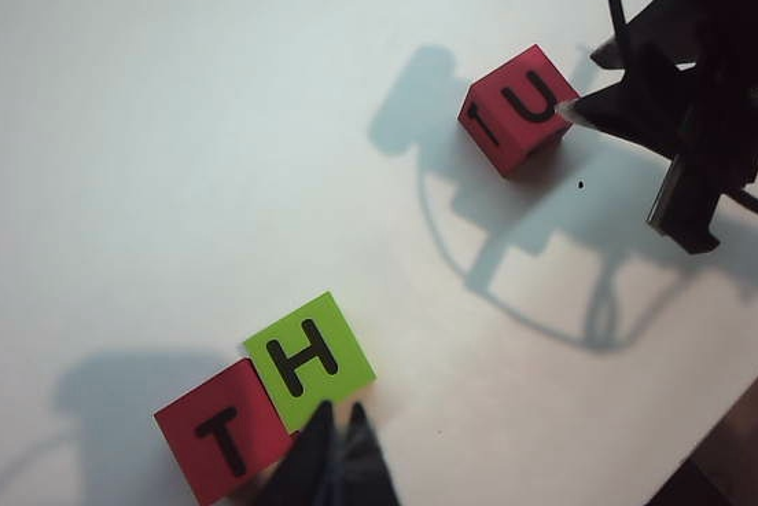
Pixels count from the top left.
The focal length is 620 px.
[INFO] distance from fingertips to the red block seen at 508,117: 29.1 centimetres
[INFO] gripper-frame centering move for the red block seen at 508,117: right by 7.0 centimetres / down by 6.8 centimetres
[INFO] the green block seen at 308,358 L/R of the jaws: left
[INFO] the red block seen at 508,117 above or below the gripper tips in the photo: above
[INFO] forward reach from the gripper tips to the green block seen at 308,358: 16.9 centimetres
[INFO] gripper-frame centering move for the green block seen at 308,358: left by 3.9 centimetres / down by 15.6 centimetres
